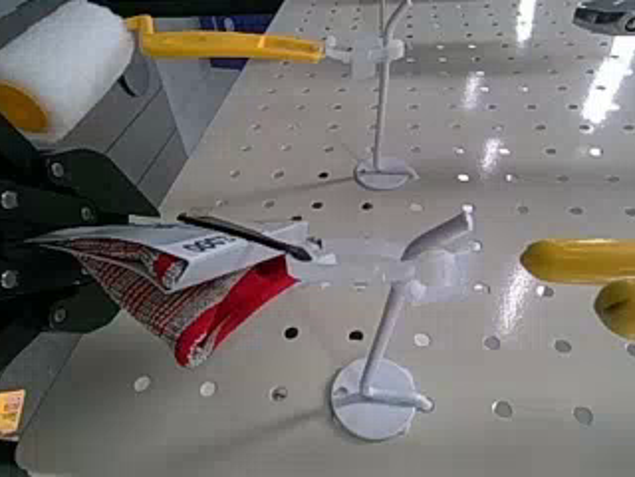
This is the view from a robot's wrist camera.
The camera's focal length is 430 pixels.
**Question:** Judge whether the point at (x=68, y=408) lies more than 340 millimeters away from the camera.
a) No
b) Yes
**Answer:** a

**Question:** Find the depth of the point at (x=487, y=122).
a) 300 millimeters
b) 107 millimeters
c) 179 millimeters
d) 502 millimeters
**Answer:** a

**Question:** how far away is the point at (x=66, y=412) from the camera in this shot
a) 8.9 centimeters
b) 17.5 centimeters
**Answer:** b

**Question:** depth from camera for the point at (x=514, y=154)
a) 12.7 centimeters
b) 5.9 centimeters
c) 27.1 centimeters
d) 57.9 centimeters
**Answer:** c

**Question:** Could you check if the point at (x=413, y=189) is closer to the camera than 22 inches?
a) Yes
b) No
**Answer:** a

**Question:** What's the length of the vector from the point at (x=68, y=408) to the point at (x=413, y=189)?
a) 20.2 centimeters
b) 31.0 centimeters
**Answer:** a

